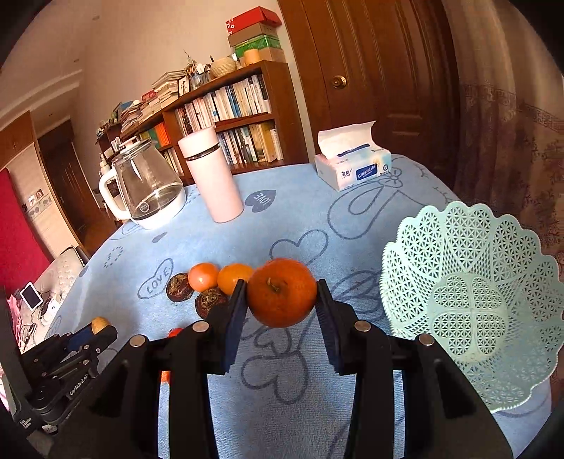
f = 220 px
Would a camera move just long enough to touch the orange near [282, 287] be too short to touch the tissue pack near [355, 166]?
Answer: yes
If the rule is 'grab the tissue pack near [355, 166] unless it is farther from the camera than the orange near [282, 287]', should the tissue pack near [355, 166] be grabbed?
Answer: no
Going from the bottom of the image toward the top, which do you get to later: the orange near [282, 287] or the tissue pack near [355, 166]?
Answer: the tissue pack
